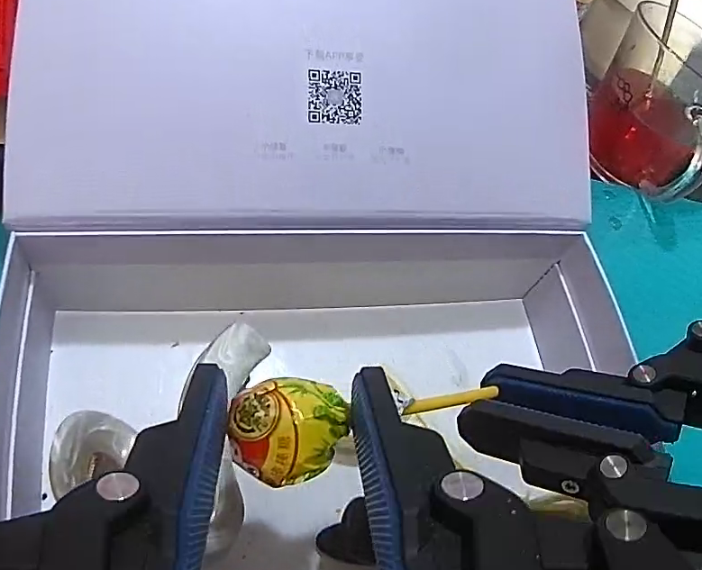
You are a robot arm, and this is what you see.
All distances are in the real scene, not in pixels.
How far is it from the spot at pixel (460,49) over to the spot at pixel (558,149)?

57 mm.

Is the spot at pixel (460,49) nearer than 100 mm to the camera or not? Return a boolean.

False

Which sits closer to the camera, the spot at pixel (558,149) or the spot at pixel (51,86), in this frame?

The spot at pixel (51,86).

Report the depth value at the spot at pixel (451,311).

250 mm.

Estimate the true distance between the spot at pixel (279,246) and the spot at pixel (451,311).

96 mm.

Distance between the spot at pixel (51,86) and the spot at pixel (633,472) please

200 mm.

Which is closer to the camera if you compare the spot at pixel (279,246) and the spot at pixel (142,514)?

The spot at pixel (142,514).

